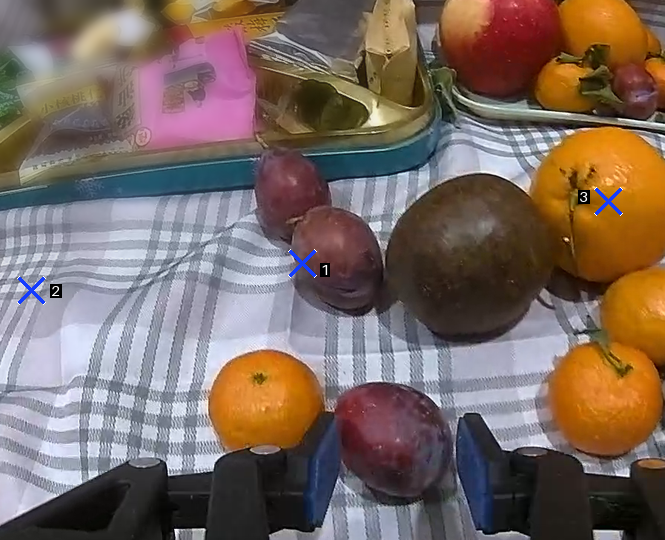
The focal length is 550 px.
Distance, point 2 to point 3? It's about 26.7 cm.
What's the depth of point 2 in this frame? 25.0 cm, roughly.
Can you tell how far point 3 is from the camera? 19.2 cm, roughly.
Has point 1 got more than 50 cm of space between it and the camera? no
